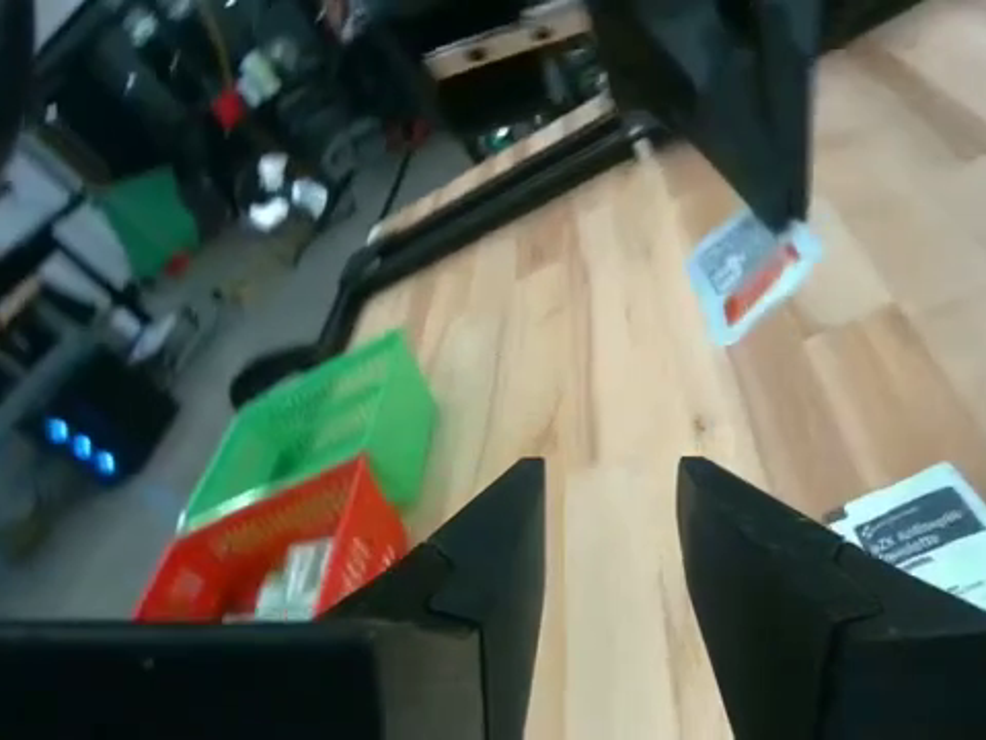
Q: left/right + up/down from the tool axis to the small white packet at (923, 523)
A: 117 mm right and 71 mm down
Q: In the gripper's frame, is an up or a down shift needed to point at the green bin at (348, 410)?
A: down
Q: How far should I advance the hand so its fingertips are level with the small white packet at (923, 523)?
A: about 102 mm
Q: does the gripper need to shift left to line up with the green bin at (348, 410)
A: yes
